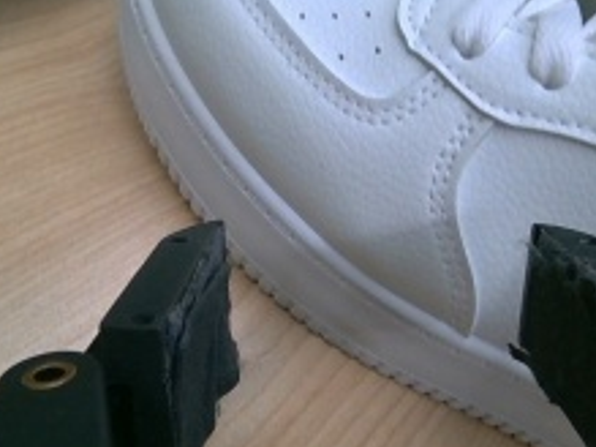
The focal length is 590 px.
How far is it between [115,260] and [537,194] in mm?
98

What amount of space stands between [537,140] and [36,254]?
0.114 meters

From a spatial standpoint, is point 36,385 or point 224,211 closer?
point 36,385

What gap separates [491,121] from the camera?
0.115 meters

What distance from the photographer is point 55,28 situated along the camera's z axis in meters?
0.176

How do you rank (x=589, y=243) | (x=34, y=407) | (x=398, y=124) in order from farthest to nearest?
(x=398, y=124) > (x=589, y=243) > (x=34, y=407)

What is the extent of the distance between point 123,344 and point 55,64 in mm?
125

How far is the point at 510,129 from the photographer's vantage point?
0.376ft

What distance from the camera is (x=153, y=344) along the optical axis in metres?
0.069

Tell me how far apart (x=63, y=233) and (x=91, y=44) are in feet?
0.203

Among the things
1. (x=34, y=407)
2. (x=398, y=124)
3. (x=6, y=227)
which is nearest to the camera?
(x=34, y=407)

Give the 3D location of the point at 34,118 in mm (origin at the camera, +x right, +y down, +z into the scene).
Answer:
(-69, -27, 159)

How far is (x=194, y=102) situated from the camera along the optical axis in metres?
0.139

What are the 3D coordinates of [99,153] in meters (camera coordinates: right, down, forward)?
(-0.052, -0.018, 0.159)

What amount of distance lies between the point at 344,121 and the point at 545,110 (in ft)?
0.128

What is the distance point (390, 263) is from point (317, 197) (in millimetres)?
21

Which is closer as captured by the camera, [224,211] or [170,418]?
[170,418]

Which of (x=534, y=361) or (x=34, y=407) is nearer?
(x=34, y=407)

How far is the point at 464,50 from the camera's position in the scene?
11.7cm

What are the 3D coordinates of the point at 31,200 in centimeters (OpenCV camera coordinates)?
(-6.5, -0.5, 14.8)

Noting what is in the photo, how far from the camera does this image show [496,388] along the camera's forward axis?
135 mm

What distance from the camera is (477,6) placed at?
0.118 meters

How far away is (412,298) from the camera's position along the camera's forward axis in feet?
0.420
